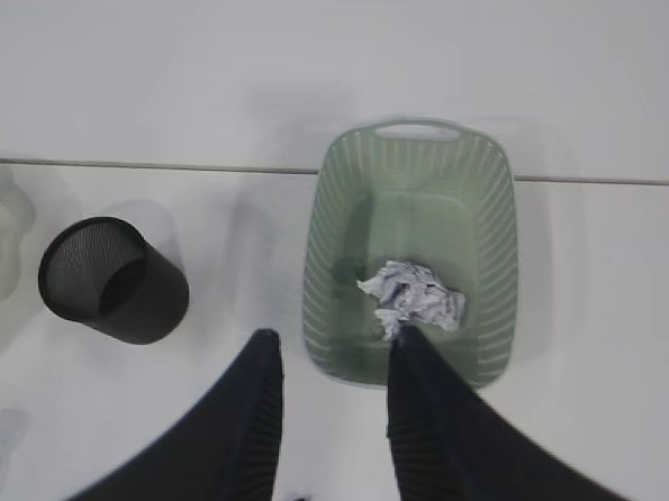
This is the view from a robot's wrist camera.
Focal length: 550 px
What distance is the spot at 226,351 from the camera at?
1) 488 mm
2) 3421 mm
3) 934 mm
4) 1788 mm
1)
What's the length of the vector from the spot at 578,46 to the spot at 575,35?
14 mm
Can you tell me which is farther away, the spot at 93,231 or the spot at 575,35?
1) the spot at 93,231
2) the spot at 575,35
2)
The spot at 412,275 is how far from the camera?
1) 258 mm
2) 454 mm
2)
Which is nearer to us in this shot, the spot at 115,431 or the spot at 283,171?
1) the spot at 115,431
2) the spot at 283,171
1)
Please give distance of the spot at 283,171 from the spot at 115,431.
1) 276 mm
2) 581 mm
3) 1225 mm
1)
